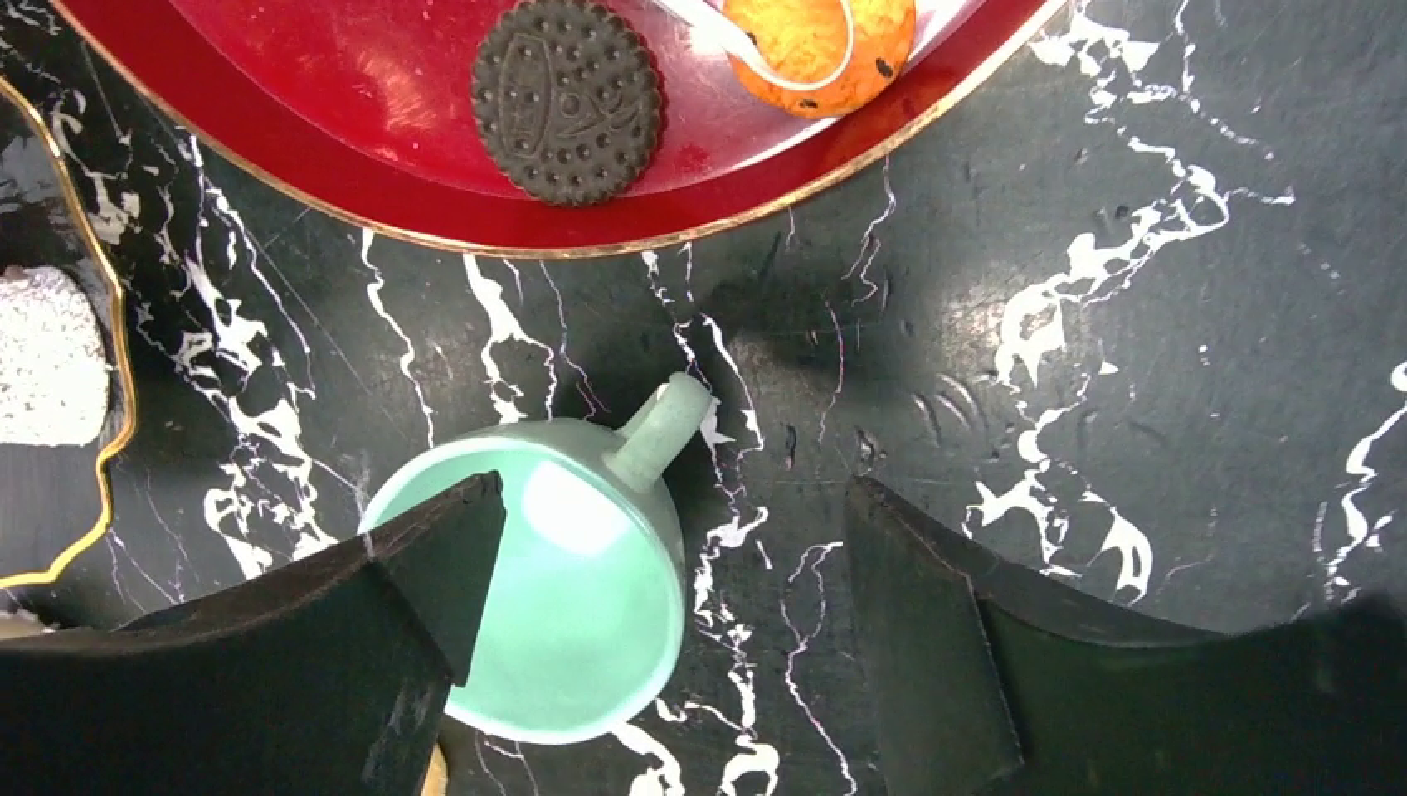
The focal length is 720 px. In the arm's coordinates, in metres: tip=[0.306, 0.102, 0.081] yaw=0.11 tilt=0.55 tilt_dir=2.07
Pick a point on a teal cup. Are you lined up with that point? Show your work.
Teal cup: at (558, 579)
Going straight down, the gripper lands at: (716, 402)
Offset right in the picture ~ -0.049 m
Offset up in the picture ~ -0.060 m
Picture right, in the arm's axes = (cos(yaw), sin(yaw)) = (cos(0.11), sin(0.11)) = (0.994, 0.110)
Picture up, in the arm's axes = (-sin(yaw), cos(yaw)) = (-0.110, 0.994)
Move = offset right * picture right + offset up * picture up = -0.049 * (0.994, 0.110) + (-0.060) * (-0.110, 0.994) = (-0.042, -0.065) m
New position = tip + move = (0.306, 0.102) + (-0.042, -0.065) = (0.264, 0.037) m
Distance to move = sqrt((-0.042)**2 + (-0.065)**2) = 0.077 m
Lined up (within 0.02 m)? 0.077 >= 0.02, so no
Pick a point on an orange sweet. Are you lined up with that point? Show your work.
Orange sweet: at (817, 42)
Going straight down, the gripper lands at: (716, 402)
Offset right in the picture ~ 0.023 m
Offset up in the picture ~ 0.088 m
Picture right, in the arm's axes = (cos(yaw), sin(yaw)) = (cos(0.11), sin(0.11)) = (0.994, 0.110)
Picture up, in the arm's axes = (-sin(yaw), cos(yaw)) = (-0.110, 0.994)
Move = offset right * picture right + offset up * picture up = 0.023 * (0.994, 0.110) + 0.088 * (-0.110, 0.994) = (0.013, 0.090) m
New position = tip + move = (0.306, 0.102) + (0.013, 0.090) = (0.319, 0.192) m
Distance to move = sqrt(0.013**2 + 0.090**2) = 0.091 m
Lined up (within 0.02 m)? 0.091 >= 0.02, so no
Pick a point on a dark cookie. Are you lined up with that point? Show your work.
Dark cookie: at (568, 100)
Going straight down, the gripper lands at: (716, 402)
Offset right in the picture ~ -0.038 m
Offset up in the picture ~ 0.078 m
Picture right, in the arm's axes = (cos(yaw), sin(yaw)) = (cos(0.11), sin(0.11)) = (0.994, 0.110)
Picture up, in the arm's axes = (-sin(yaw), cos(yaw)) = (-0.110, 0.994)
Move = offset right * picture right + offset up * picture up = -0.038 * (0.994, 0.110) + 0.078 * (-0.110, 0.994) = (-0.046, 0.073) m
New position = tip + move = (0.306, 0.102) + (-0.046, 0.073) = (0.260, 0.175) m
Distance to move = sqrt((-0.046)**2 + 0.073**2) = 0.086 m
Lined up (within 0.02 m)? 0.086 >= 0.02, so no
